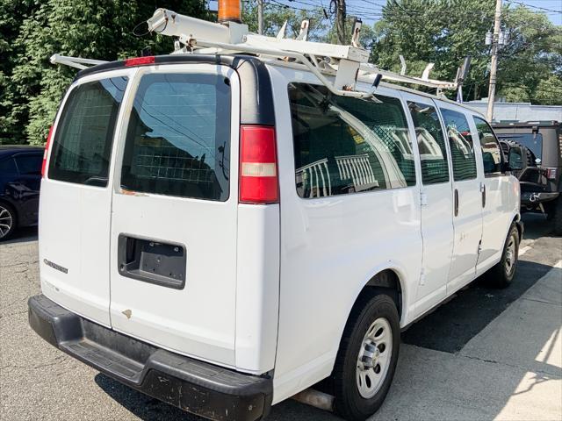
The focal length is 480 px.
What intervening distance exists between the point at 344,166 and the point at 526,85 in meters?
62.2

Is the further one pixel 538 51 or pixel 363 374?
pixel 538 51

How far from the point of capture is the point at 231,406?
2092 mm

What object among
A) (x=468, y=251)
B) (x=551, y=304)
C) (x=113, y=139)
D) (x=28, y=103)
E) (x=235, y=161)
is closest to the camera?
(x=235, y=161)

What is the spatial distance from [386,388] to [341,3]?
13.4m

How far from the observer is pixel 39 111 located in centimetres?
1221

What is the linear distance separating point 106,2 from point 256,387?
10605 millimetres

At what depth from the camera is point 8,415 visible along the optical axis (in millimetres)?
2936

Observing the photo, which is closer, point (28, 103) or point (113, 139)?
point (113, 139)

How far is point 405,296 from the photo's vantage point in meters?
3.29

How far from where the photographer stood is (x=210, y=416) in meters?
2.16

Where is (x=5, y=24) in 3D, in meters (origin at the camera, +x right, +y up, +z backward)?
(-7.44, 5.04, -12.86)

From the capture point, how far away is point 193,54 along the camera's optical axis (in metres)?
2.39

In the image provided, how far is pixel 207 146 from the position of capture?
2.32 metres

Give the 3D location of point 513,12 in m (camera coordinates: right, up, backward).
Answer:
(25.35, 21.61, -51.94)

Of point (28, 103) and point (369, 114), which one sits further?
point (28, 103)

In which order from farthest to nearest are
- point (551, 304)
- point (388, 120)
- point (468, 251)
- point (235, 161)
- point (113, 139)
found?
point (551, 304) → point (468, 251) → point (388, 120) → point (113, 139) → point (235, 161)

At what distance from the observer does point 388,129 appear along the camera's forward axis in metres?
3.16

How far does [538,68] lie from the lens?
184 feet

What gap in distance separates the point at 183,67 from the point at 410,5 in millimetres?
52164

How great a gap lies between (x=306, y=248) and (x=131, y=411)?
1704mm

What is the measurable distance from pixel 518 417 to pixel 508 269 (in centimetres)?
314

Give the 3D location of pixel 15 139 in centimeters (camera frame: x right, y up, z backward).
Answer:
(-753, 203, -1348)
